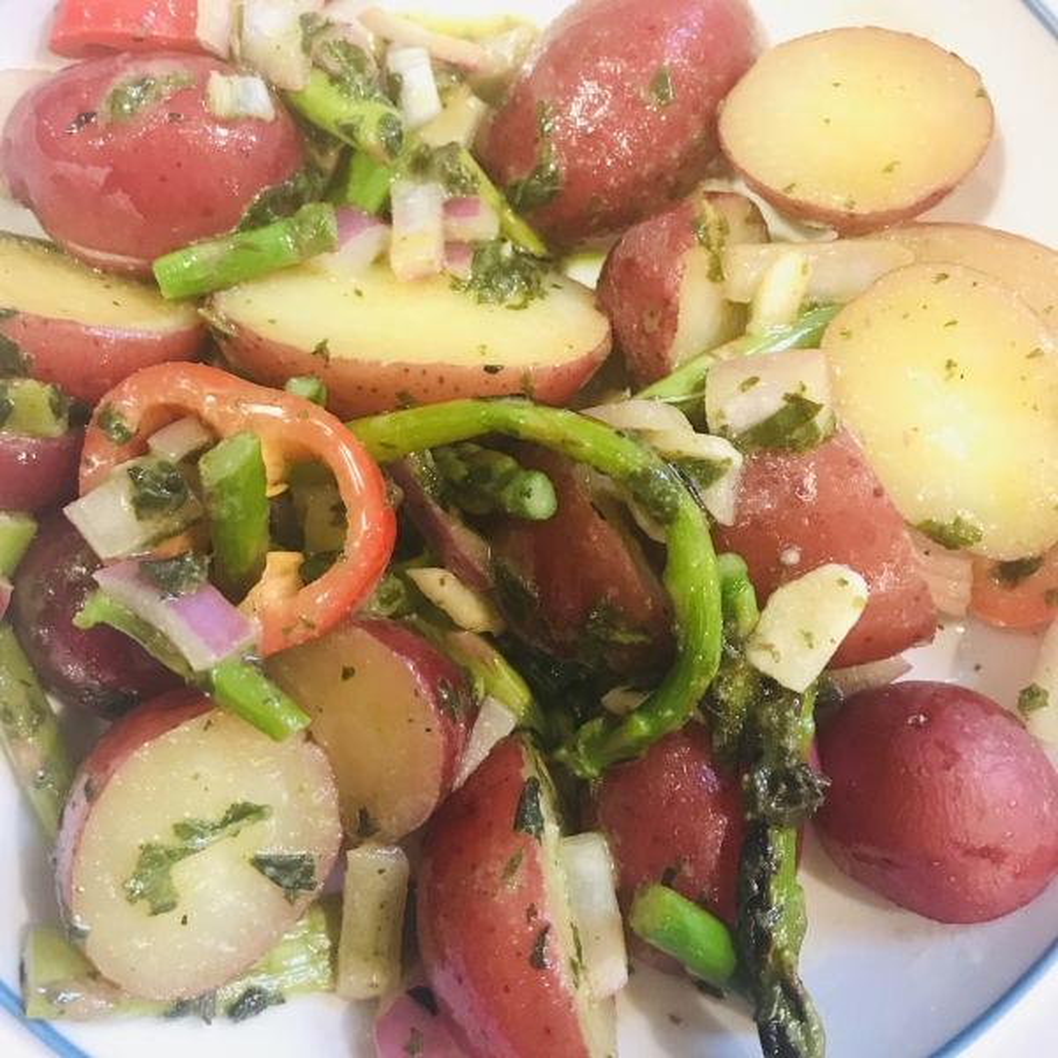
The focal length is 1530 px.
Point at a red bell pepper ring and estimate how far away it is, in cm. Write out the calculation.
Location: (283, 441)
Edge pixels: (141, 371), (378, 579)
Size in pixels = √((378 - 141)² + (579 - 371)²) = 315 px
True size ≈ 4.4 cm
Distance from the camera = focal length × true size / size in pixels = 1530 × 4.4 / 315 = 21.4 cm
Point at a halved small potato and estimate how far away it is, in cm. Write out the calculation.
Location: (409, 337)
Edge pixels: (219, 327), (607, 348)
Size in pixels = √((607 - 219)² + (348 - 327)²) = 389 px
True size ≈ 5.7 cm
Distance from the camera = focal length × true size / size in pixels = 1530 × 5.7 / 389 = 22.4 cm
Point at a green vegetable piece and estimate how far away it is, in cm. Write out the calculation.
Location: (247, 253)
Edge pixels: (157, 281), (335, 224)
Size in pixels = √((335 - 157)² + (281 - 224)²) = 187 px
True size ≈ 2.8 cm
Distance from the camera = focal length × true size / size in pixels = 1530 × 2.8 / 187 = 22.9 cm
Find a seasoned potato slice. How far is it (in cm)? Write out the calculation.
Location: (857, 126)
Edge pixels: (720, 136), (991, 119)
Size in pixels = √((991 - 720)² + (136 - 119)²) = 272 px
True size ≈ 4.3 cm
Distance from the camera = focal length × true size / size in pixels = 1530 × 4.3 / 272 = 24.2 cm
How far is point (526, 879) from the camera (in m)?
0.210
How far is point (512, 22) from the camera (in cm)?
25.6
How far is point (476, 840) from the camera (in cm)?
21.5
